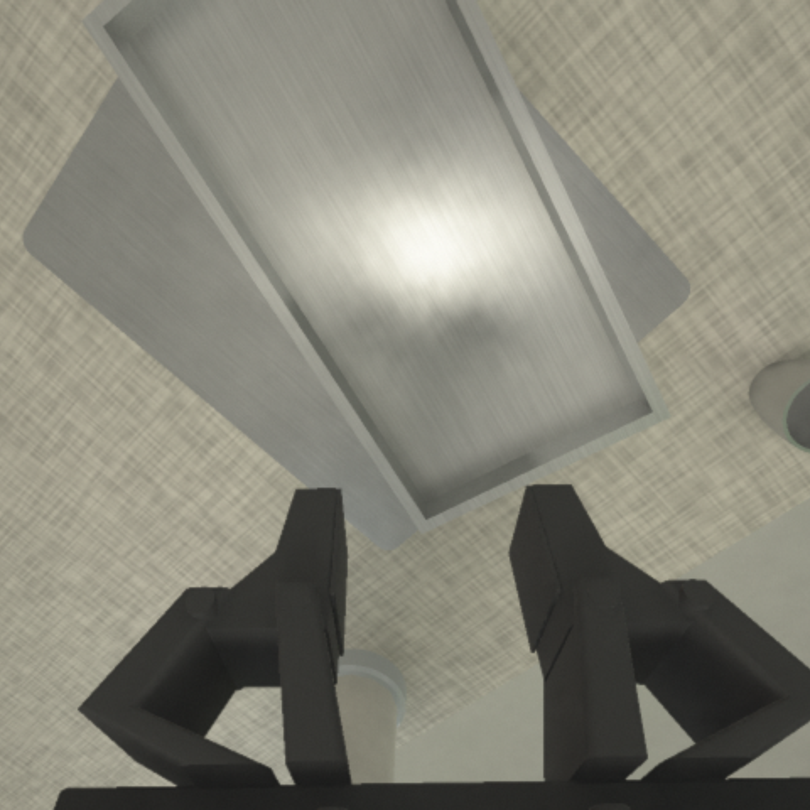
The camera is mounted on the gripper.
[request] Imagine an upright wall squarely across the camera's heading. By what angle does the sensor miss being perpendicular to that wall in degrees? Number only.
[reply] 20
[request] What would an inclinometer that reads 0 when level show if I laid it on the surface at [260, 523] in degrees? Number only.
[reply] 0
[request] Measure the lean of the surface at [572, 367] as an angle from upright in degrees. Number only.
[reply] 90
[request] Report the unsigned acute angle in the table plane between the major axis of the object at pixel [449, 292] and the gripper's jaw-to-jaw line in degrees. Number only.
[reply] 59
